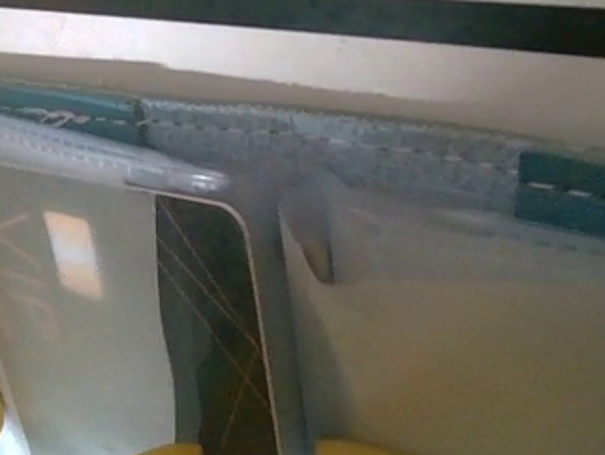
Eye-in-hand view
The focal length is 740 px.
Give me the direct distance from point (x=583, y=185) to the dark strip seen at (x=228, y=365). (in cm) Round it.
5cm
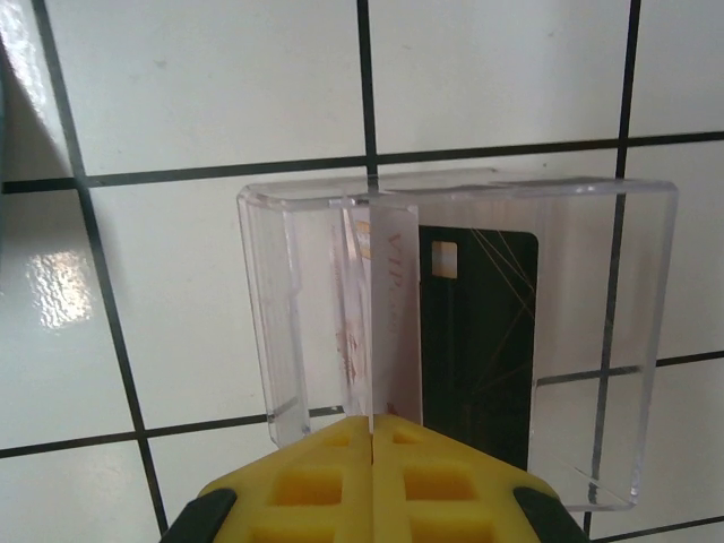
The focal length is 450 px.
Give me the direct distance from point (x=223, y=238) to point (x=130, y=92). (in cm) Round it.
6cm
